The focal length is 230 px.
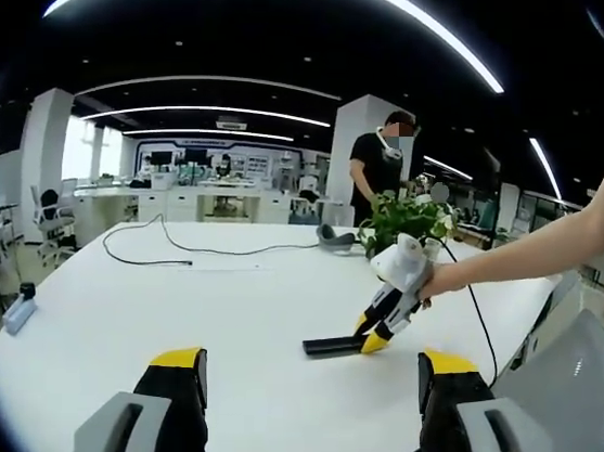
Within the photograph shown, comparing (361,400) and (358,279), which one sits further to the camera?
(358,279)

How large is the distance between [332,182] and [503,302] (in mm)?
3530

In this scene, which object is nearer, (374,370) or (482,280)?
(482,280)

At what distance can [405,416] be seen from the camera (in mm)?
199

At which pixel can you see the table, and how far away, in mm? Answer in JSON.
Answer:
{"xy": [174, 296], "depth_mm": 431}

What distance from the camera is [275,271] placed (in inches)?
25.22

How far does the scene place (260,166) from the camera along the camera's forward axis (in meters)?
4.72

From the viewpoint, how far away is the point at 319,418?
8.07 inches

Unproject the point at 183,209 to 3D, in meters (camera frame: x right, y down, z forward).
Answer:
(-1.369, -0.203, 2.405)

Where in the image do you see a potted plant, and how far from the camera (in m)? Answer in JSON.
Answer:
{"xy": [403, 223], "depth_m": 0.730}

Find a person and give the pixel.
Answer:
(377, 175)

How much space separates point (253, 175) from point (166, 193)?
2504 millimetres

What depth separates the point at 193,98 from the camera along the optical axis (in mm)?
3634

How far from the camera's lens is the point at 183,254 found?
67.0cm

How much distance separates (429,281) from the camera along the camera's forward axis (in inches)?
11.58

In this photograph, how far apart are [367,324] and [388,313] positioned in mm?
56

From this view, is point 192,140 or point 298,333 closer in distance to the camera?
point 298,333

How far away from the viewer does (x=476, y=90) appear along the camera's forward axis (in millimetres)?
1997

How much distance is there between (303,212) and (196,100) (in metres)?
3.17

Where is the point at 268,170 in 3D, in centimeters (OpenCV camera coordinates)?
(-71.3, -116.6, 471.9)

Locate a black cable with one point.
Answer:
(182, 262)

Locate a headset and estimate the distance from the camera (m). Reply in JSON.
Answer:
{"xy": [335, 239], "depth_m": 0.868}
